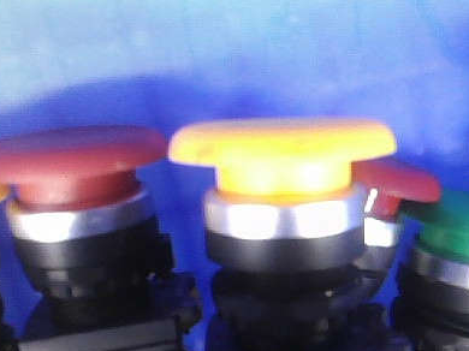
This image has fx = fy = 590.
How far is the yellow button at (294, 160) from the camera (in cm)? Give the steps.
Real size ≈ 3.4 cm
Edges: (187, 164), (374, 158)
Apparent size = sqrt((374 - 187)^2 + (164 - 158)^2) = 187 px
Distance = focal length * real size / apparent size = 590 * 3.4 / 187 = 10.7 cm
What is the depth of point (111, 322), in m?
0.127
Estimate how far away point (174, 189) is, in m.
0.151
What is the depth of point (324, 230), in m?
0.102
